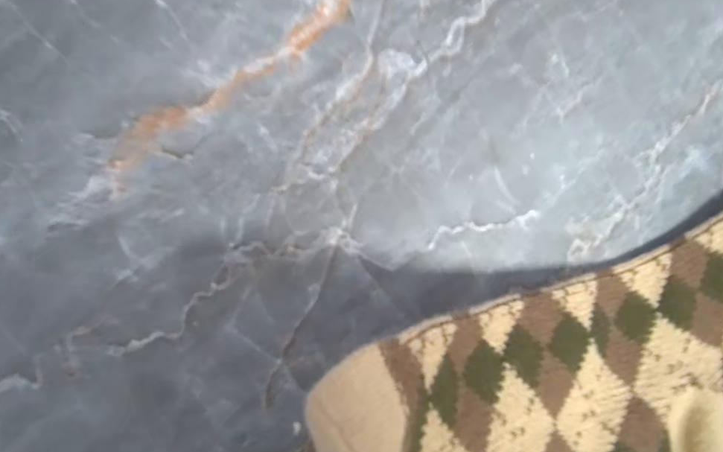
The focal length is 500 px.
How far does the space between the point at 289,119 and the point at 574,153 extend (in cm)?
8.4

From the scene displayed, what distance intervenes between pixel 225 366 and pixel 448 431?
61 millimetres

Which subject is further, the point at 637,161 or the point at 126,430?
the point at 637,161

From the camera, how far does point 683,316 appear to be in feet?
0.505

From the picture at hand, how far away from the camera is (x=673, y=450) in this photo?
150 mm

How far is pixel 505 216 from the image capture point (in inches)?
5.72

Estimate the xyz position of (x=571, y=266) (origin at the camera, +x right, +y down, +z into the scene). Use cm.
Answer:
(6.2, 1.1, 14.9)

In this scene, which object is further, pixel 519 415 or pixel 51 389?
pixel 519 415

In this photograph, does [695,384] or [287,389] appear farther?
[695,384]

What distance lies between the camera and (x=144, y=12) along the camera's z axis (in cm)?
12.6

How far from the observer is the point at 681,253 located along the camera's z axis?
0.510 ft

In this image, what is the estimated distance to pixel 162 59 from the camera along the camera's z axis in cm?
12.6

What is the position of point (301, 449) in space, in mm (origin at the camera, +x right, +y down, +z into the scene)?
(-16, 55, 132)

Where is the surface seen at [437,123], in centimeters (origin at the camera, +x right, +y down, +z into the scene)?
(2.1, -2.7, 14.1)

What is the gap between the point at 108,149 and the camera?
123 mm

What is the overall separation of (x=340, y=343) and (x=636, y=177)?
0.331 ft

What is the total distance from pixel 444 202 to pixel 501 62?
0.041 metres

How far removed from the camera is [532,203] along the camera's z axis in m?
0.147

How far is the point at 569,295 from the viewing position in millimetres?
147

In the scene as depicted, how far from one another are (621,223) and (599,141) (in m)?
0.024
